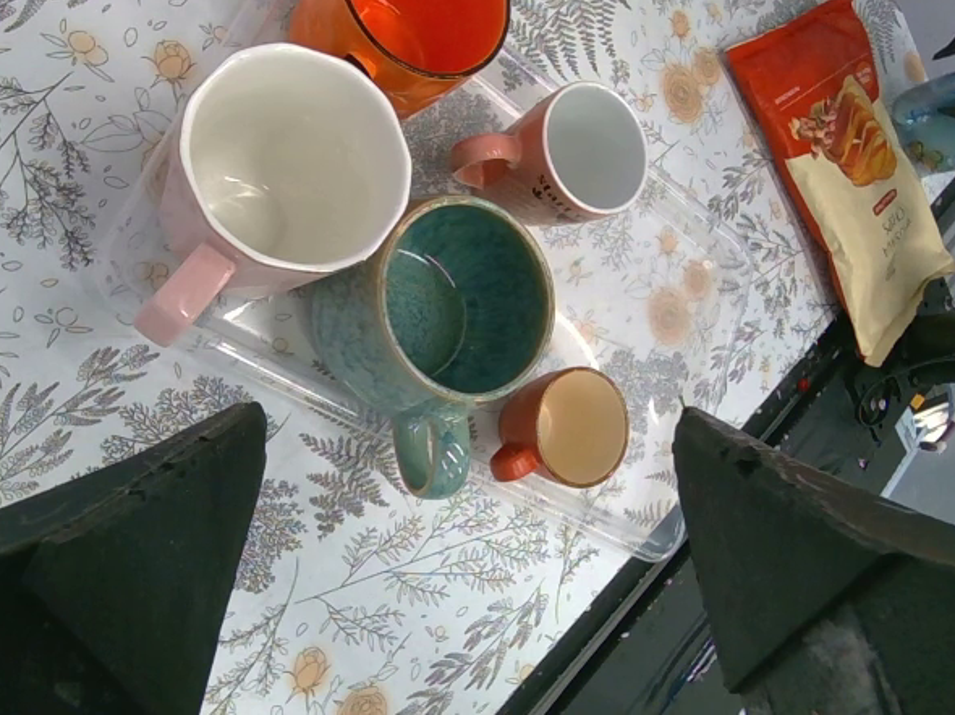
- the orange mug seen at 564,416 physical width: 7.2 centimeters.
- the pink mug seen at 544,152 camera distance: 33.1 centimeters.
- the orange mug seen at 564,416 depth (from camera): 36.8 centimeters.
